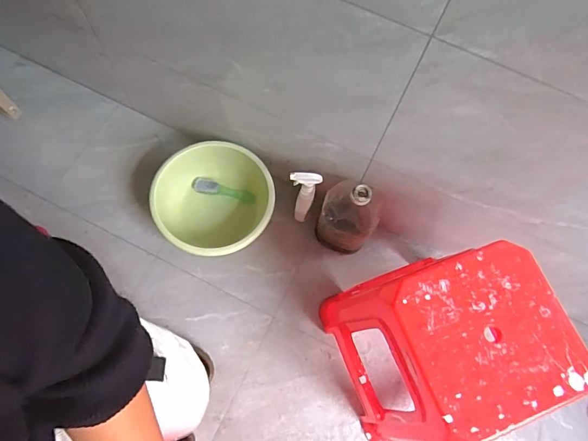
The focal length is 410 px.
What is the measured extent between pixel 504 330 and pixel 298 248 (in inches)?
26.05

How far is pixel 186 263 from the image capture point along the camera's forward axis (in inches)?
48.44

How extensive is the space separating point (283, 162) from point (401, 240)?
43.7 centimetres

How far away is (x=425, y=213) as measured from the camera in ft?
3.606

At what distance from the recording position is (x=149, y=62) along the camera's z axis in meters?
1.089

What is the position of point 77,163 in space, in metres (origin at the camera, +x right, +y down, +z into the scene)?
(-0.711, -0.188, 1.343)

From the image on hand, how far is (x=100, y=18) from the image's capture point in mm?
1022

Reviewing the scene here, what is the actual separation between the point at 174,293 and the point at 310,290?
1.310ft

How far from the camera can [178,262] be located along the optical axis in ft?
4.043

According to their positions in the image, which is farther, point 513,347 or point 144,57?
point 144,57

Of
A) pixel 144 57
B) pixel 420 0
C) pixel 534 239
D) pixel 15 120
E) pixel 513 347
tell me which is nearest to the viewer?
pixel 420 0

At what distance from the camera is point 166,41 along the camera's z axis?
97.6cm

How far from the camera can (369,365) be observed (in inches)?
45.12

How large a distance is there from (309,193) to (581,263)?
0.685 m

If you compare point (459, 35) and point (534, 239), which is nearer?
point (459, 35)

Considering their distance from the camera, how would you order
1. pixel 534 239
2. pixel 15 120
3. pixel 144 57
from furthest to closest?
pixel 15 120, pixel 144 57, pixel 534 239

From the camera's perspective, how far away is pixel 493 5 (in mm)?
553

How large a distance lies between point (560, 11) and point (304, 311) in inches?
35.63

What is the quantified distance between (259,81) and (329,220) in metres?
0.392

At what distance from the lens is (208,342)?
1.153 m

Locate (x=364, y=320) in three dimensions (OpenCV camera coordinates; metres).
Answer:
(0.152, 0.215, 0.876)

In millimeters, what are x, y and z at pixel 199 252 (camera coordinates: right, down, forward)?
(-257, 86, 1108)
